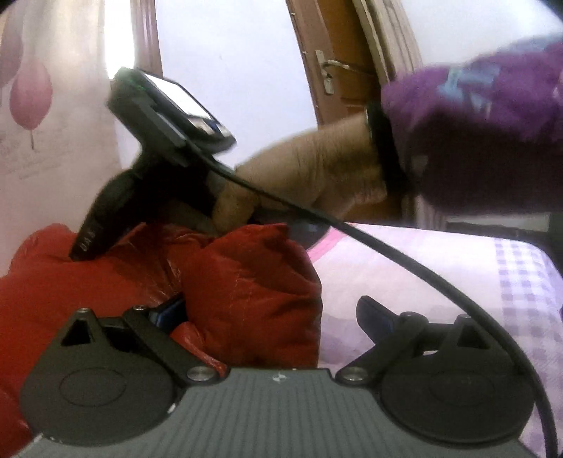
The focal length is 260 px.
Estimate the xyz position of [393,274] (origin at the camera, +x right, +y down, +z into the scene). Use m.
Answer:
(0.147, 0.052, 0.309)

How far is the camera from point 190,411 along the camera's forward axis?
0.044 meters

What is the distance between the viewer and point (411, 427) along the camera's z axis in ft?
0.122

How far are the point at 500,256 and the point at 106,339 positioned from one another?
43.4 centimetres

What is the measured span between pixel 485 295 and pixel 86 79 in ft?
2.254

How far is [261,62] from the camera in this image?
623mm

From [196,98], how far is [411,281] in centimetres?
54.5

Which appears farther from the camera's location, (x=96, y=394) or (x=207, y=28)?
(x=207, y=28)

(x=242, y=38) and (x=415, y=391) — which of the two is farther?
(x=242, y=38)

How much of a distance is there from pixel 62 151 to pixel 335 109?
0.894 metres

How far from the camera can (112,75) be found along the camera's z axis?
0.360 meters

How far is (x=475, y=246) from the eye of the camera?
317 mm

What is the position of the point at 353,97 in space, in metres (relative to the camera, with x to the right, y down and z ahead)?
(0.321, -0.580, 0.986)

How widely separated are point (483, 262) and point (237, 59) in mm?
689

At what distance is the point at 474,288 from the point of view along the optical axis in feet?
0.779

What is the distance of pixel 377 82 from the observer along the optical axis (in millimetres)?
1106

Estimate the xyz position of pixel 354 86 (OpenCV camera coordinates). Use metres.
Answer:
(0.331, -0.641, 0.981)

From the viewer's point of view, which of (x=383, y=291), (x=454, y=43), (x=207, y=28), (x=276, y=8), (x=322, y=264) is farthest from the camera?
(x=454, y=43)

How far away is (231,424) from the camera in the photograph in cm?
4.2

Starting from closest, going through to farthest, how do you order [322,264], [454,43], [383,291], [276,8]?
[383,291] < [322,264] < [276,8] < [454,43]

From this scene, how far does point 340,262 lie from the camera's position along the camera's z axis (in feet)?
1.186

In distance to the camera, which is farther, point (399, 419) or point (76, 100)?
point (76, 100)

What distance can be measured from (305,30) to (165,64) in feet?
1.918
